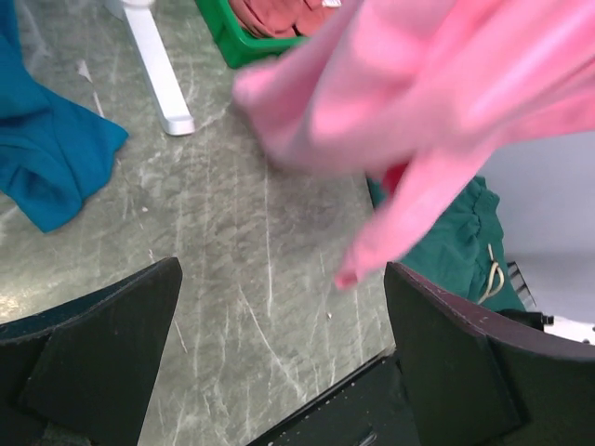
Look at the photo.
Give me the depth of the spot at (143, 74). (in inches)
about 16.1 inches
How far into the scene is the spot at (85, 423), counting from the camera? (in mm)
about 85 millimetres
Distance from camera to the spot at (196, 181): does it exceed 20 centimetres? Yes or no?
yes
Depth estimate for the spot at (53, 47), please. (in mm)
about 369 millimetres
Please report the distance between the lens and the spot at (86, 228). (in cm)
about 33.7 centimetres
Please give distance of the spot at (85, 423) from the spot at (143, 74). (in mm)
about 410 millimetres
